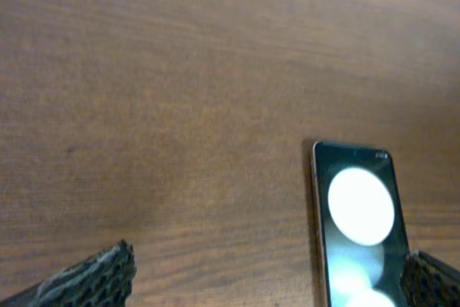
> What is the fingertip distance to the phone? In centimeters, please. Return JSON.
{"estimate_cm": 12.4}
